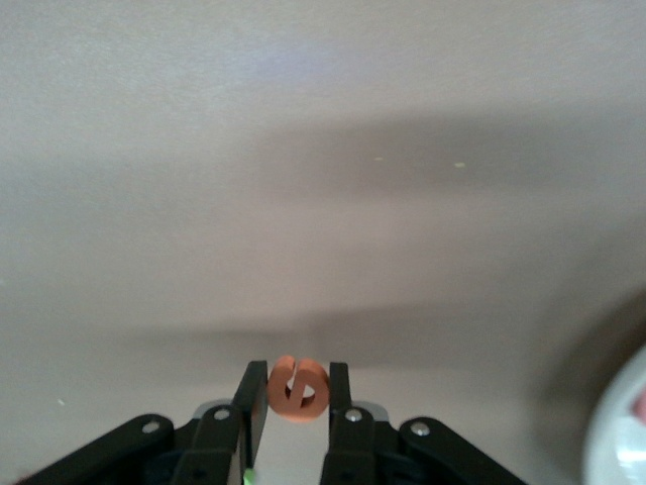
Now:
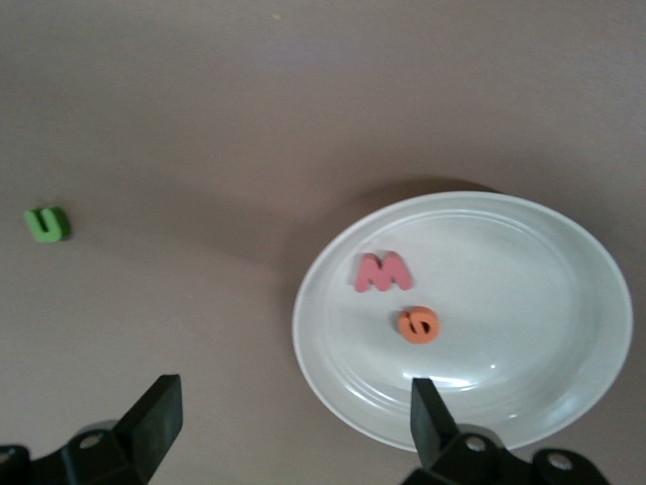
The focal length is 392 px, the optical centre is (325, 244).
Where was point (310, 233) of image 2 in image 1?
[554, 378]
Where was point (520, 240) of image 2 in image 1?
out of view
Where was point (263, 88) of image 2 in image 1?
[461, 245]
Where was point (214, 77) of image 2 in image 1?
[396, 255]
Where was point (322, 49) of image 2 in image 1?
[524, 177]
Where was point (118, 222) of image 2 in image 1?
[311, 446]
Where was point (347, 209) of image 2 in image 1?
[597, 336]
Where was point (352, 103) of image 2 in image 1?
[577, 221]
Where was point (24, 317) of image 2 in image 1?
out of view
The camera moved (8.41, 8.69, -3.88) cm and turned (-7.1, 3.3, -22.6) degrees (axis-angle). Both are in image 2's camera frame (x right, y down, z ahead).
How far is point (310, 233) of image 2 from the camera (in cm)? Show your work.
In image 1: (554, 378)
Lens distortion: small
Corrected for the turn = (554, 378) rotated by (7.1, -3.3, 22.6) degrees = (462, 391)
Parallax in y = 391 − 233 = 158 px
Pixels from centre = 391 − 244 = 147 px
Depth = (focal length × move down − pixels from centre × move ahead) ÷ parallax = (392 × 8.69 − 147 × (-3.88)) ÷ 158 = (3406.48 − (-570.36)) ÷ 158 = 3976.84 ÷ 158 = 25.2 cm
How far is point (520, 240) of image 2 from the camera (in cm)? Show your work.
In image 1: out of view, so can't triangulate
Depth ≈ 22.5 cm
